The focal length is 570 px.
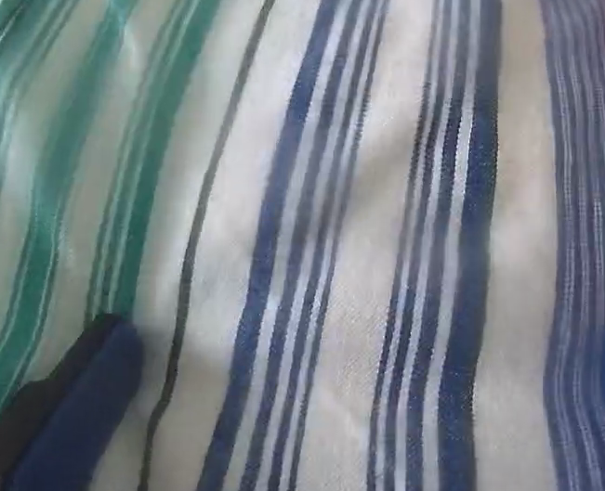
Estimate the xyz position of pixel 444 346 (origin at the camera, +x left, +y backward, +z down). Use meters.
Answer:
(-0.022, -0.089, 0.017)

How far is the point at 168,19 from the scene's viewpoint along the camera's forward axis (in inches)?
4.75

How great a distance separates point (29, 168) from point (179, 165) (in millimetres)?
30

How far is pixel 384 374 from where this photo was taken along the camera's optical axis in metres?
0.086

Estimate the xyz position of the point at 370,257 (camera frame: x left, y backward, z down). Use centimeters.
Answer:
(-1.1, -9.6, 0.2)

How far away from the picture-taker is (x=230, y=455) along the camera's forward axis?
0.078m

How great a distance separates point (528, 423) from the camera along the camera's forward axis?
3.26 inches

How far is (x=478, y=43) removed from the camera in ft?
0.414

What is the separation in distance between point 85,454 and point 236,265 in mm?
39

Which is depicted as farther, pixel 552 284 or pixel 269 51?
pixel 269 51

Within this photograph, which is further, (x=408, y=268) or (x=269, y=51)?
(x=269, y=51)

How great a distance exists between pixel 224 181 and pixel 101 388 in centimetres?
4.2

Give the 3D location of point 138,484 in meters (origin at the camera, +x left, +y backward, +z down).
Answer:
(0.024, -0.076, 0.035)

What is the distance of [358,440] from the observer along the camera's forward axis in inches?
3.17

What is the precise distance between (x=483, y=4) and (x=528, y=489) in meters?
0.117

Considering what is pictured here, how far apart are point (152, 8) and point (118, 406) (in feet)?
0.293

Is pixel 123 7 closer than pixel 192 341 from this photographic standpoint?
No

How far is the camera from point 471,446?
81mm

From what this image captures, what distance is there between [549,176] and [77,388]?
0.312 feet

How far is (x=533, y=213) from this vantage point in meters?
0.104

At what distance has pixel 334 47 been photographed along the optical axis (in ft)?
0.394
